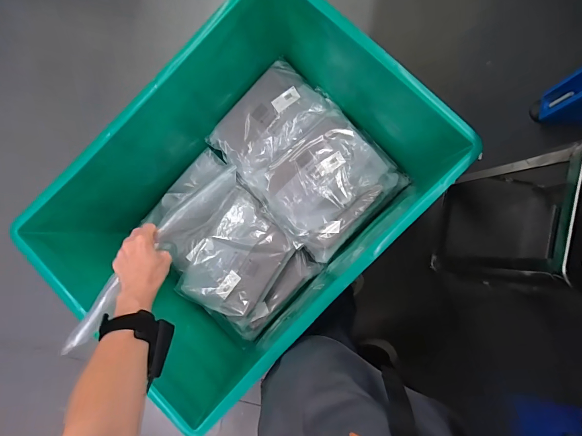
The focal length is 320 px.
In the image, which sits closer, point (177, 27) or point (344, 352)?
point (344, 352)

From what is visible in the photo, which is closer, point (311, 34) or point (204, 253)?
point (311, 34)

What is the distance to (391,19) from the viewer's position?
1.28m

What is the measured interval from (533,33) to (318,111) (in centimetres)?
84.5

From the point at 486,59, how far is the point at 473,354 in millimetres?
1130

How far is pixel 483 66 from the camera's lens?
4.145ft

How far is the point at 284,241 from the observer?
1007 mm

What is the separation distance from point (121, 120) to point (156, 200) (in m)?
0.37

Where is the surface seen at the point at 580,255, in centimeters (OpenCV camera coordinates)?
(51.4, 6.6, 55.9)

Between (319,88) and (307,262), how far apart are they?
0.56m

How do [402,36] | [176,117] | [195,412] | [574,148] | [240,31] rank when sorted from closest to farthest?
[574,148]
[195,412]
[240,31]
[176,117]
[402,36]

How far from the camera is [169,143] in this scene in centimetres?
98.3

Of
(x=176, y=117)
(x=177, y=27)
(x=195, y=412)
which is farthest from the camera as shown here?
(x=177, y=27)

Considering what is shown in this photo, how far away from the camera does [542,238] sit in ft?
3.65

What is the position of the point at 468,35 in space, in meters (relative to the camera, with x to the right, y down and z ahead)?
(0.688, -0.708, 1.225)

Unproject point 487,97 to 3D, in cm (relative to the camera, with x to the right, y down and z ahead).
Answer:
(79.4, -48.8, 127.4)

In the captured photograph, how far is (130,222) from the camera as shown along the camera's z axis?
1.00 metres

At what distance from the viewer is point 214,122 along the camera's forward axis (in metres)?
1.03

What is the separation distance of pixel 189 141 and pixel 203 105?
0.14m

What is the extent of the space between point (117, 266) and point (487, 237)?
1.16 m

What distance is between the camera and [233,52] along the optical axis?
0.87 metres

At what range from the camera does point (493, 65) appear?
1.24 m

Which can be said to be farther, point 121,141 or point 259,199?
point 259,199
